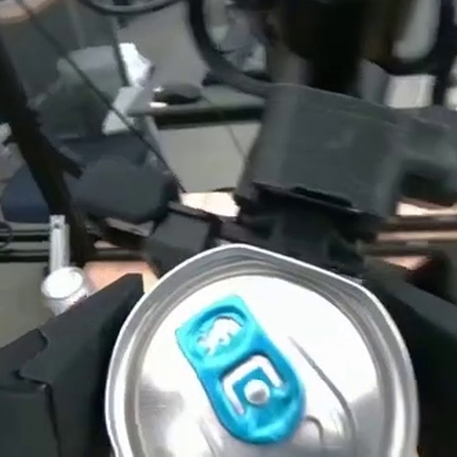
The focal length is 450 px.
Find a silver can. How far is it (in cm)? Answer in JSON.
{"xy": [260, 368], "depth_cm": 7.8}
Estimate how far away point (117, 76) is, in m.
1.653
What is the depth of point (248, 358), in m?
0.078
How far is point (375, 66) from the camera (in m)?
0.192
